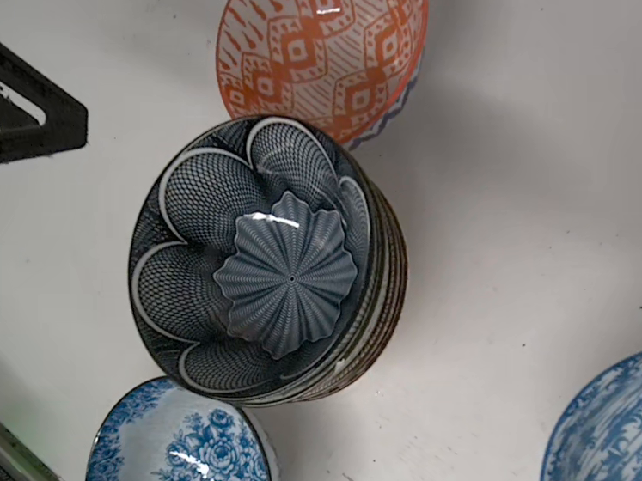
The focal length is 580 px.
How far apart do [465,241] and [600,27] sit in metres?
0.121

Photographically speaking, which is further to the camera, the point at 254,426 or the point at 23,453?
the point at 23,453

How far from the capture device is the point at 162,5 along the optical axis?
1.433 ft

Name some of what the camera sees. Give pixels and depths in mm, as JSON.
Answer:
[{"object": "dark navy petal bowl", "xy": [260, 265], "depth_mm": 286}]

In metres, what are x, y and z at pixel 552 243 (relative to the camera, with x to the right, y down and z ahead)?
(0.119, 0.003, 0.294)

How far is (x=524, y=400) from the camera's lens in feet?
0.921

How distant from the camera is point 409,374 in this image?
30.8 cm

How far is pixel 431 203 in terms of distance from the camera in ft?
1.065

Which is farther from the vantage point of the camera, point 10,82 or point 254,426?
point 254,426

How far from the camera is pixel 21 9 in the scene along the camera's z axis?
0.498 m

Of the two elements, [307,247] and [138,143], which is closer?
[307,247]

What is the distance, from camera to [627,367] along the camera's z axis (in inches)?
8.55

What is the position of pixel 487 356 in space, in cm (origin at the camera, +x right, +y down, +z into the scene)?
(8.8, 5.8, 29.3)

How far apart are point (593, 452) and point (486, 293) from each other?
91mm

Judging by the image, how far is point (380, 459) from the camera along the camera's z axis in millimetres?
303

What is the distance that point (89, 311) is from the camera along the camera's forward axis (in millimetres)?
408

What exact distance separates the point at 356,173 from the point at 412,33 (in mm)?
119

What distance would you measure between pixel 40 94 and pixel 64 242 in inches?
8.87
